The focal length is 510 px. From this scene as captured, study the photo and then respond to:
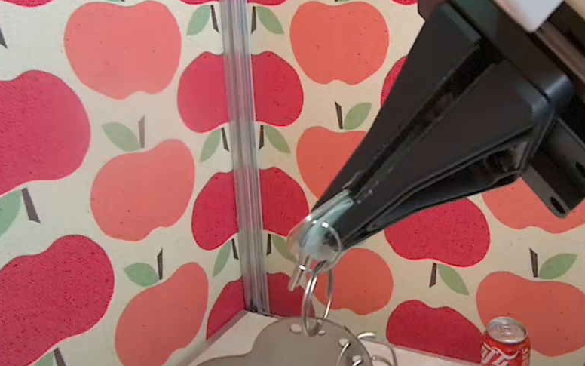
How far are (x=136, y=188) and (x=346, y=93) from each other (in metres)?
0.354

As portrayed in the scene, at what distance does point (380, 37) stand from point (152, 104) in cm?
37.1

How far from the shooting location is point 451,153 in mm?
135

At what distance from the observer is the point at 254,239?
1044 mm

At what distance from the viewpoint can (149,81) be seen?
32.95 inches

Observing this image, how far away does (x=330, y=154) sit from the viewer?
0.921m

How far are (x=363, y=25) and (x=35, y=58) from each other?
45.2 centimetres

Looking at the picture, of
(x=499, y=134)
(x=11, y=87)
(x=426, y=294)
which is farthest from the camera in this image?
(x=426, y=294)

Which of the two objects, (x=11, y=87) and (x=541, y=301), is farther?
(x=541, y=301)

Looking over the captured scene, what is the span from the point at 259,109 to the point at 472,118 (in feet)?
2.847

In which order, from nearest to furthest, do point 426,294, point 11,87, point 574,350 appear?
1. point 11,87
2. point 574,350
3. point 426,294

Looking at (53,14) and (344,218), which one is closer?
(344,218)

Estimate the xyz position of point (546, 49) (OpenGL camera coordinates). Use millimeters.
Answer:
(69, 34, -125)

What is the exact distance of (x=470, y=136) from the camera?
0.132 m

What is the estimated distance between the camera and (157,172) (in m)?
0.870

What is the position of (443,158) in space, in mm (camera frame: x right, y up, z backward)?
(42, 6, -136)

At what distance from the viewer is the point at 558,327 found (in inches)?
30.11

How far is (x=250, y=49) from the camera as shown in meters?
0.960

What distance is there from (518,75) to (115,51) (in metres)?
0.746

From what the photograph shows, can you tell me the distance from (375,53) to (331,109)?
0.418ft

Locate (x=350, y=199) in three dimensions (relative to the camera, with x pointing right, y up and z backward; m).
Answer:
(0.018, -0.004, -0.147)

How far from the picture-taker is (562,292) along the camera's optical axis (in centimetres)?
74.7
